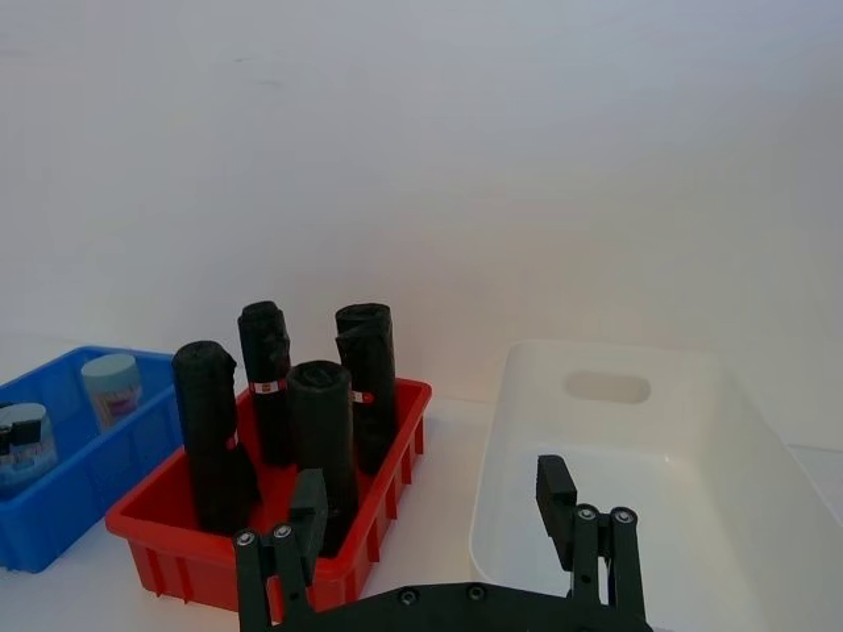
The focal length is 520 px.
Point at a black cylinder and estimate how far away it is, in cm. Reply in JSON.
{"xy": [320, 382], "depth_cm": 33.5}
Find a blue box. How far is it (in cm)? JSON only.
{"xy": [45, 519], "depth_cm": 38.8}
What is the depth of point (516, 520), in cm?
43.0
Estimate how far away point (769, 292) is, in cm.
48.2
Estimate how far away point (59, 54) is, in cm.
60.0
